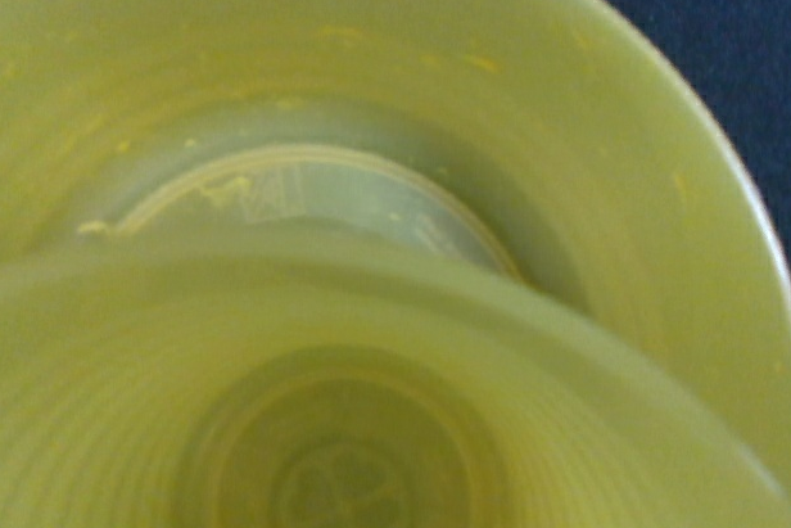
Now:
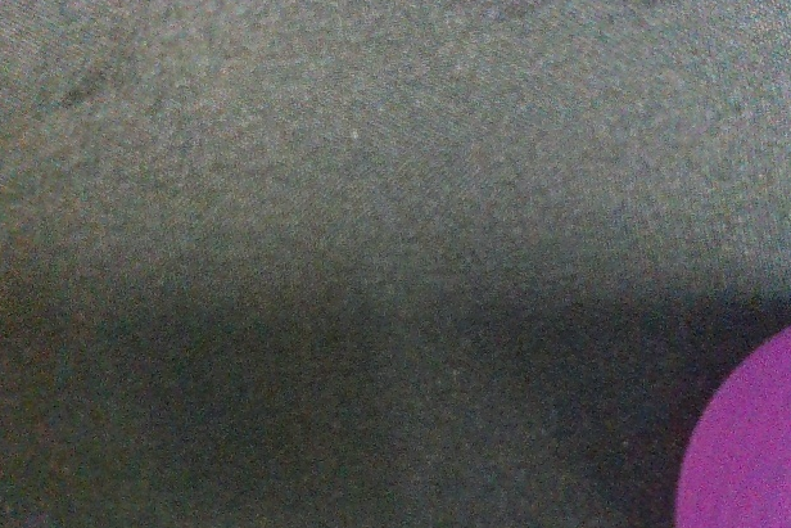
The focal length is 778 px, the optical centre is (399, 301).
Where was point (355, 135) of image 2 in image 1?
out of view
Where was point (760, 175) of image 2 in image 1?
out of view
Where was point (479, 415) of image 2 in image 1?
out of view
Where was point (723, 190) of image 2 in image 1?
out of view
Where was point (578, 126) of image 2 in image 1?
out of view
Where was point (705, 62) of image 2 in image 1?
out of view
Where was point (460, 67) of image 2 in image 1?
out of view
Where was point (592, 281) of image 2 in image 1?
out of view
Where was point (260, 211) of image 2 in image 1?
out of view
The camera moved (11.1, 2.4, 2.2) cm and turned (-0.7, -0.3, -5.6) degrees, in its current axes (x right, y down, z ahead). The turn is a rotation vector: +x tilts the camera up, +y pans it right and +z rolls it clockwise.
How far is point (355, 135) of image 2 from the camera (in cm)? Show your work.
Match in image 1: out of view, so can't triangulate
Depth ~ 10.9 cm
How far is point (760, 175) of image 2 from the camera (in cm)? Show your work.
Match in image 1: out of view, so can't triangulate
Depth ~ 10.8 cm
